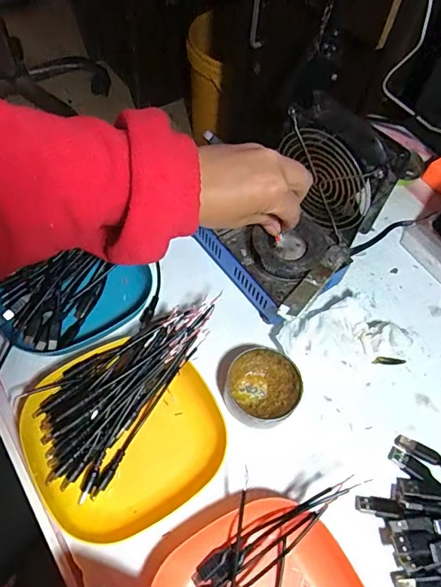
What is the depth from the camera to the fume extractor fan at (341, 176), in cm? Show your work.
Opposite edges: (286, 121), (388, 196)
Physical size across the view ~ 13.2 cm
Size in pixels = sqrt((388 - 286)**2 + (196 - 121)**2) = 127 px
Focal length ~ 450 px
Depth = focal length * physical size / size in pixels = 450 * 13.2 / 127 = 46.8 cm
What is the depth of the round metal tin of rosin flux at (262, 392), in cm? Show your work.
Opposite edges: (262, 346), (262, 428)
Physical size across the view ~ 7.0 cm
Size in pixels = 428 - 346 = 82 px
Depth = focal length * physical size / size in pixels = 450 * 7.0 / 82 = 38.4 cm
